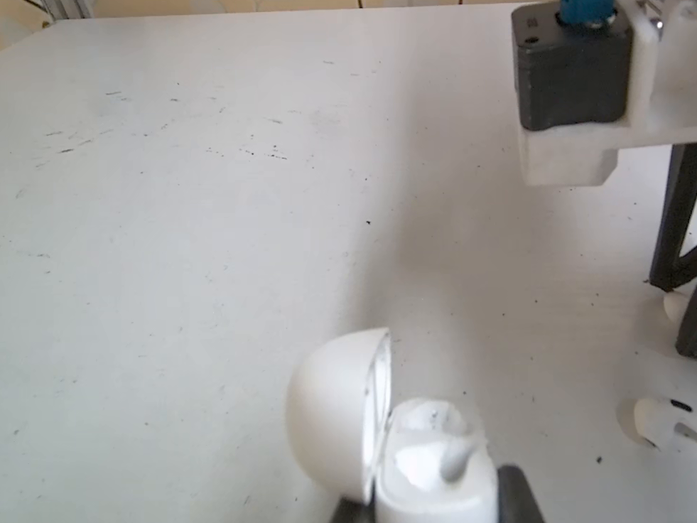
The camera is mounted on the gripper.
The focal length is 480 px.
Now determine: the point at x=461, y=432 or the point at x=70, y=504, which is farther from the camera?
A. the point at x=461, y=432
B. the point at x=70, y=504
B

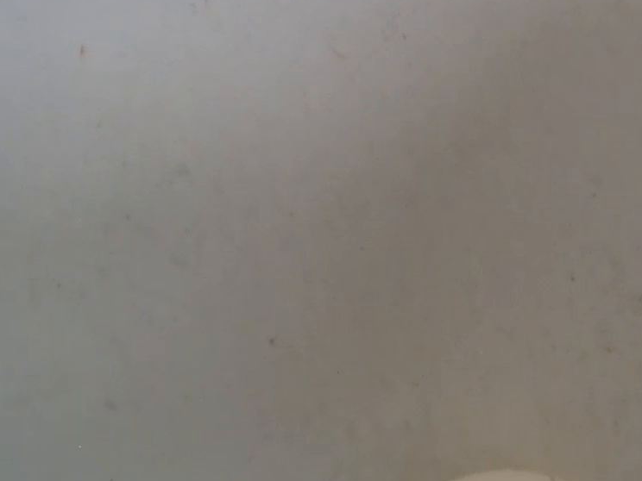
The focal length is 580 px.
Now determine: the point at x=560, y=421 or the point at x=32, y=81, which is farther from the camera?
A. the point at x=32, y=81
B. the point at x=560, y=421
A

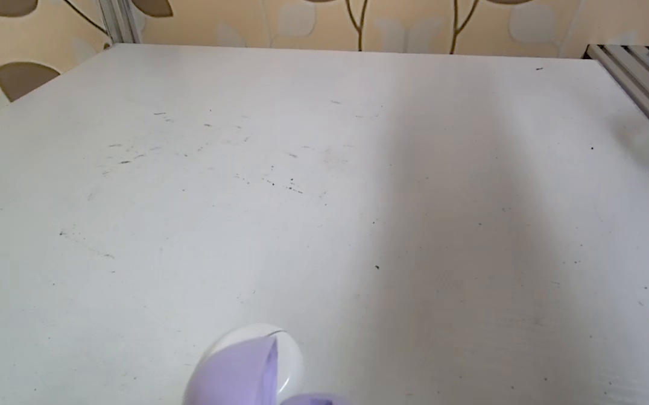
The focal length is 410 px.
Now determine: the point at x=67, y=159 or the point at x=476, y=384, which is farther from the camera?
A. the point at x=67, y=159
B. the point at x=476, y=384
A

